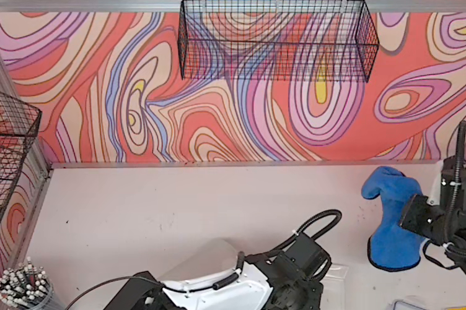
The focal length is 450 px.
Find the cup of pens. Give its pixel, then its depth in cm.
(32, 289), 78.5 cm
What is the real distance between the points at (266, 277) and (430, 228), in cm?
29.2
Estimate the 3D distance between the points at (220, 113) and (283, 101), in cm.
16.0
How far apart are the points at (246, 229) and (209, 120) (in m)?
0.307
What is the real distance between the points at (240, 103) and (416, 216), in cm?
53.4
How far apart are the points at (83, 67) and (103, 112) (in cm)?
12.9
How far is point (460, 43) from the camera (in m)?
1.002
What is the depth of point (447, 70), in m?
1.052
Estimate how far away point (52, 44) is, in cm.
99.3
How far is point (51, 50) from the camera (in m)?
1.002
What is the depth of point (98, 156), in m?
1.243
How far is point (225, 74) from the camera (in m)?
1.069
